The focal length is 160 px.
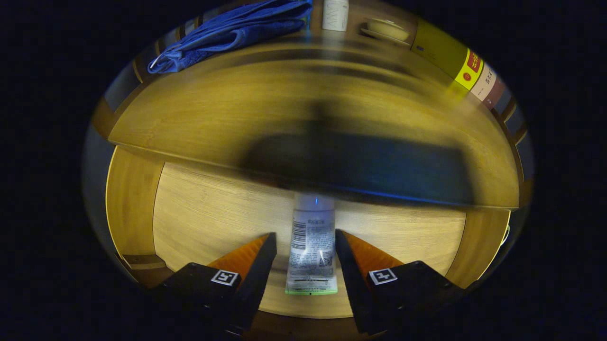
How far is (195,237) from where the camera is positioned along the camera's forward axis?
15.4 cm

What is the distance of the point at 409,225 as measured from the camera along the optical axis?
0.142m

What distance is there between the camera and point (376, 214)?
0.473 ft

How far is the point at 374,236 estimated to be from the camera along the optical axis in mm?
146

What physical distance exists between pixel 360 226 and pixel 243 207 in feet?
0.413

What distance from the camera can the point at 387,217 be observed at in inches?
5.64

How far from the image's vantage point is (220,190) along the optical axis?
0.510ft

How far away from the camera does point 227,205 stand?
15.5 cm

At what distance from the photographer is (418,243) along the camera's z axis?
5.57 inches

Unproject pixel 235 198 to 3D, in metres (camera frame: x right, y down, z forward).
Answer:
(-0.078, 0.027, 0.154)

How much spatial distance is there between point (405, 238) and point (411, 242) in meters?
0.014

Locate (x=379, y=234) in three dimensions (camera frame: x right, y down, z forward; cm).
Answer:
(7.8, 7.2, 14.5)

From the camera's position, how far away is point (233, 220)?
0.154m

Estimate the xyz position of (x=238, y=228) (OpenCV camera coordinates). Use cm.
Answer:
(-7.7, 6.7, 15.4)
